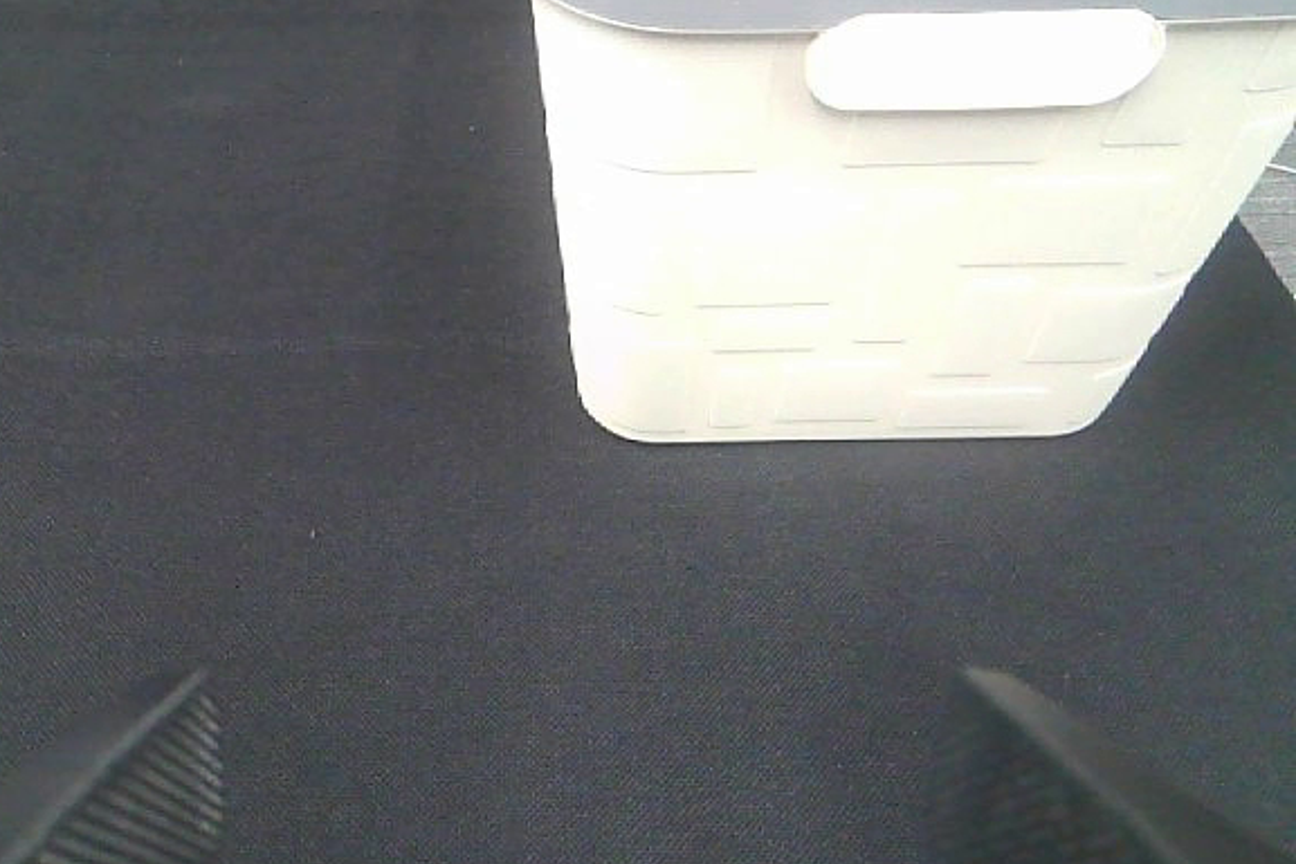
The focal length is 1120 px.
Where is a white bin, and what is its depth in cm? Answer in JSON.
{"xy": [868, 230], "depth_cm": 35.4}
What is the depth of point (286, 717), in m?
0.387
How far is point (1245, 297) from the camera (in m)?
0.519
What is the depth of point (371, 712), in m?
0.388
